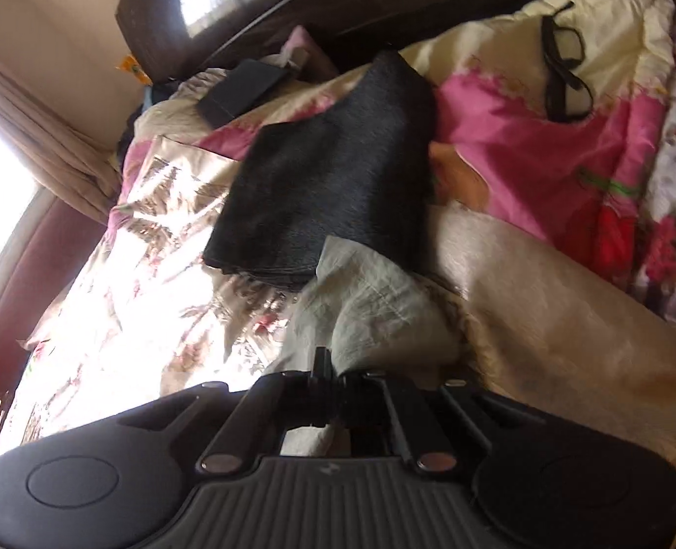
<question>For this photo, is the dark garment at pixel <334, 184> or the flat black case at pixel <240, 86> closer to the camera?</question>
<answer>the dark garment</answer>
<question>I'm trying to figure out if the sunlit bed at pixel <137, 259> or point <102, 5> is closer to the camera. Which?</question>
<answer>The sunlit bed at pixel <137, 259> is closer.</answer>
<question>If you stretched a string from point <184, 331> straight to the dark garment at pixel <334, 184>, how long would it be in cm? Roughly is fine.</question>
<answer>Looks like 23 centimeters.</answer>
<question>Depth to point <273, 275>, please. (Unit: cm) Roughly is fine.</question>
<answer>Looks like 31 centimeters.</answer>
<question>the depth at point <464, 407> in cm? Roughly is fine.</question>
<answer>It's 7 centimeters away.</answer>
<question>Estimate the distance from the camera to point <529, 166>. (Unit: cm) Roughly is fine.</question>
<answer>Its depth is about 18 centimeters.</answer>
<question>Point <184, 331> closer than 20 centimeters to the lens?</question>
<answer>No.</answer>
<question>Can you estimate how far the flat black case at pixel <240, 86> is from the sunlit bed at pixel <137, 259> in cm? Roughly is fine.</question>
<answer>It comes to 40 centimeters.</answer>
